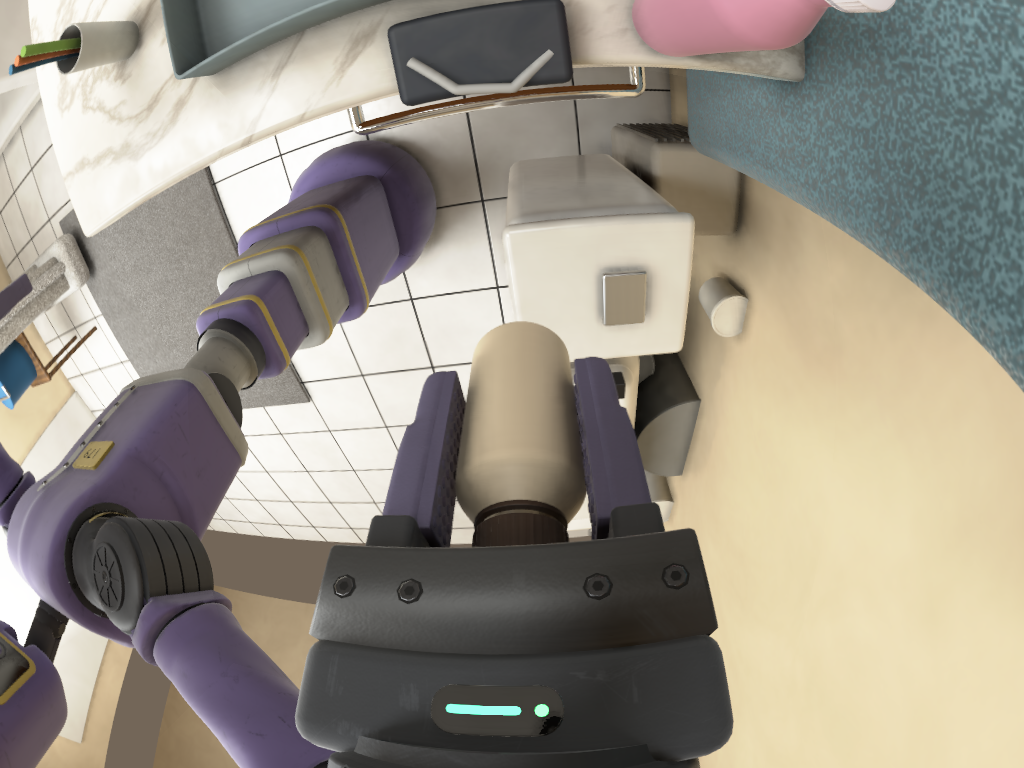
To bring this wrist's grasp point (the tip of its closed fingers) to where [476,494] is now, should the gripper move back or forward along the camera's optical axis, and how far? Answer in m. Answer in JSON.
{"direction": "back", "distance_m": 0.032}

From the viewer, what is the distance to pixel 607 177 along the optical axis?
0.633 metres

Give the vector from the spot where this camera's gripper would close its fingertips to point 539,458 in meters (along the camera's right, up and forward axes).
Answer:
(0.005, -0.018, -0.033)

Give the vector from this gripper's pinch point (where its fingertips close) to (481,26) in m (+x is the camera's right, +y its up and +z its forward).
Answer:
(-0.023, 0.249, 0.081)

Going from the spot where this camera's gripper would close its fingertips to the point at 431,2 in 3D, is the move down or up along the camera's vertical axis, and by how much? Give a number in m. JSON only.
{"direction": "up", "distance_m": 0.287}

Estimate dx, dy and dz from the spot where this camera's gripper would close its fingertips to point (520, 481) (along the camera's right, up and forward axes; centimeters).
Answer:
(0.0, -2.3, -3.5)

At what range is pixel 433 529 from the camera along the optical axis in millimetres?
87

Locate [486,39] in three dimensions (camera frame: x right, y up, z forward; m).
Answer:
(-0.018, 0.241, 0.218)

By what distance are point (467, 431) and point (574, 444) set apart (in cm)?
2.9

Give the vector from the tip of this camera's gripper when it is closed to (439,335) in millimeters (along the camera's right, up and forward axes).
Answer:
(-263, 175, 1334)

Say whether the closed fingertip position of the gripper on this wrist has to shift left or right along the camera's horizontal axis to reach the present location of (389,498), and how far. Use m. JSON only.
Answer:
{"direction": "left", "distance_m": 0.031}

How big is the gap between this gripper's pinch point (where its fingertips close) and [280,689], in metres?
0.245

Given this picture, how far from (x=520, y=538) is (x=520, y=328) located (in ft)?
0.243

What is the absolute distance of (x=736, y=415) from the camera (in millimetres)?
880

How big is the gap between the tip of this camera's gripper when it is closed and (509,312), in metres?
1.295

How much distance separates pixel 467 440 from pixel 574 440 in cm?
2.9

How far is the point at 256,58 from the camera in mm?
224

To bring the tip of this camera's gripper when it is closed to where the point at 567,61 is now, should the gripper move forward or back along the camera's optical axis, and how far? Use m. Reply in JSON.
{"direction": "forward", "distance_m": 0.098}

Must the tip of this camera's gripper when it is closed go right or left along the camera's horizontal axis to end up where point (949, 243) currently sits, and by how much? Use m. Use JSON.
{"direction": "right", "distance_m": 0.264}

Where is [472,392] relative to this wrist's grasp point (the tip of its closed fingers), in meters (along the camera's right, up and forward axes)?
(-0.014, -0.003, -0.005)
